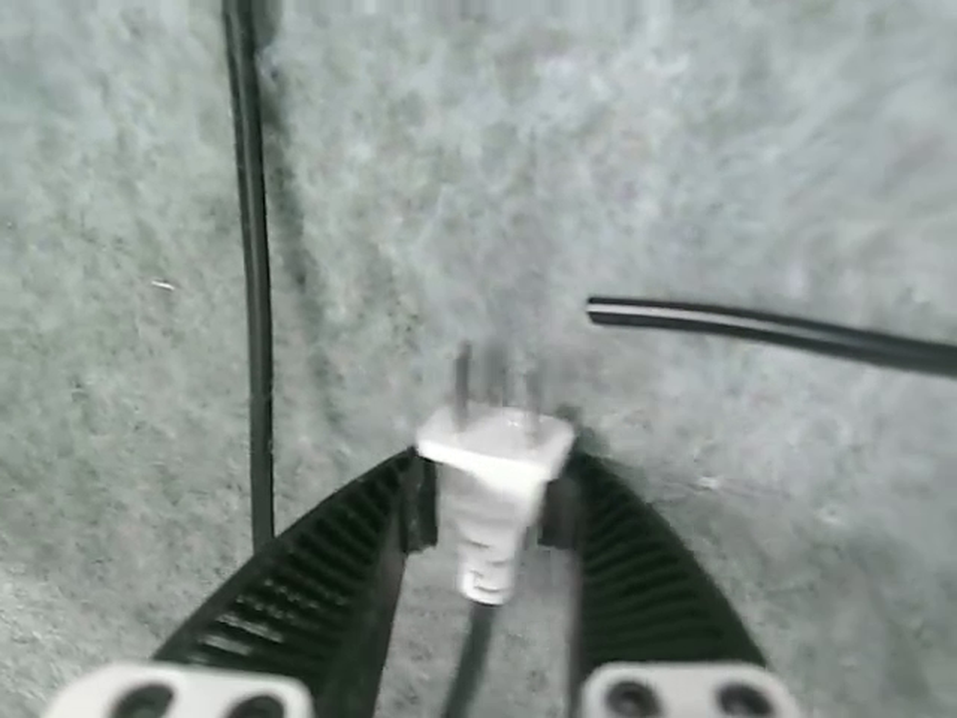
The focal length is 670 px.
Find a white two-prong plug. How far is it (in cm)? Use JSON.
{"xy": [500, 452], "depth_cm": 11.4}
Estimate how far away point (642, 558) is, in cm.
9.5
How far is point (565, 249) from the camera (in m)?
0.11
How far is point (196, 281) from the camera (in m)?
0.14
